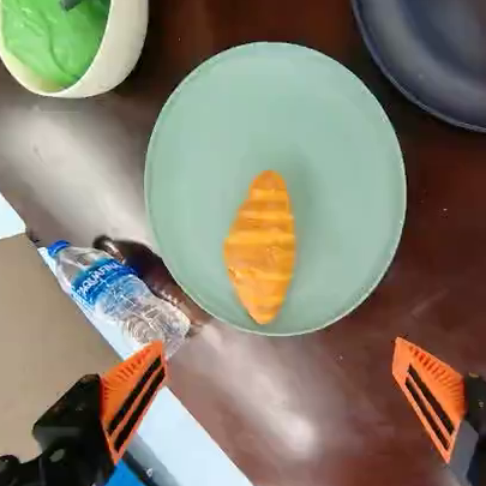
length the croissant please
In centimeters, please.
14.0
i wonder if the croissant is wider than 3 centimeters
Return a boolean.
true
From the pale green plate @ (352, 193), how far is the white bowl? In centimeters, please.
23.4
